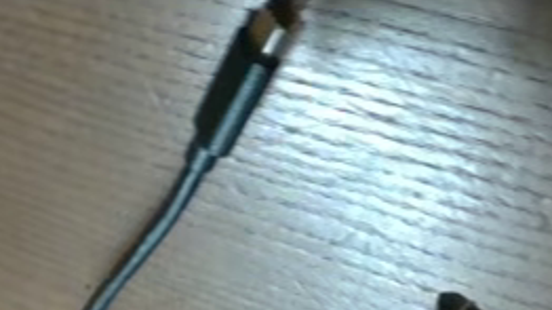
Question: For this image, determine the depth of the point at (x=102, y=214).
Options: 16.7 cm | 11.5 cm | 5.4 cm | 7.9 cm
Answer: 16.7 cm

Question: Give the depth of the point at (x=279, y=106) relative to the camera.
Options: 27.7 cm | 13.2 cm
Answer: 13.2 cm

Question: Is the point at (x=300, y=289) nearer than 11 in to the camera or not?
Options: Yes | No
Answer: Yes

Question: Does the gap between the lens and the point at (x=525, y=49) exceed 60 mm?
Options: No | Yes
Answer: Yes

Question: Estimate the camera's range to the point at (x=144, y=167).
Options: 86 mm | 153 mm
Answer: 153 mm

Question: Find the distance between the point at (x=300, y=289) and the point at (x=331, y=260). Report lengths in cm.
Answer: 1.3 cm

